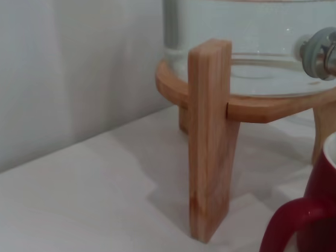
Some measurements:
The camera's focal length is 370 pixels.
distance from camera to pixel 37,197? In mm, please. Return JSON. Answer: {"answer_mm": 322}
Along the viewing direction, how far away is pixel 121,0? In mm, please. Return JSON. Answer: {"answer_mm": 382}
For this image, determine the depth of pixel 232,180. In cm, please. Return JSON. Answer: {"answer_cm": 33.7}
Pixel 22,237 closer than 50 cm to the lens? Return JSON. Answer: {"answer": true}
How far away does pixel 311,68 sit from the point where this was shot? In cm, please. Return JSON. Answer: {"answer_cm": 22.9}
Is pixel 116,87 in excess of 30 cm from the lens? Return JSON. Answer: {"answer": true}
